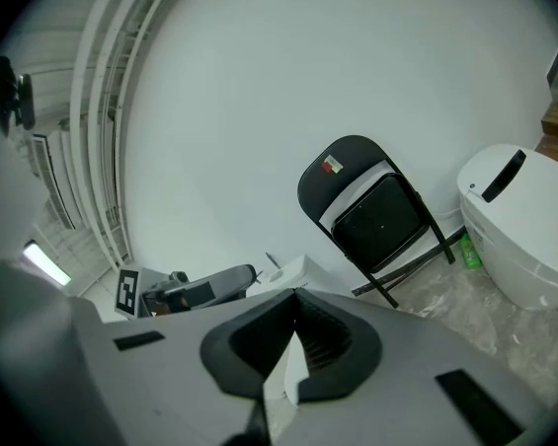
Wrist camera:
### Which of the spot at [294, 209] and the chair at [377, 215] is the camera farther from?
spot at [294, 209]

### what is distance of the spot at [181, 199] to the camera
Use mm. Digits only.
1095

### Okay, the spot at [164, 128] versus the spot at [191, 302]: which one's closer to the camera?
spot at [191, 302]

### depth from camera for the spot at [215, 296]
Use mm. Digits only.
148

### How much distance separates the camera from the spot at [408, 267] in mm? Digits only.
795

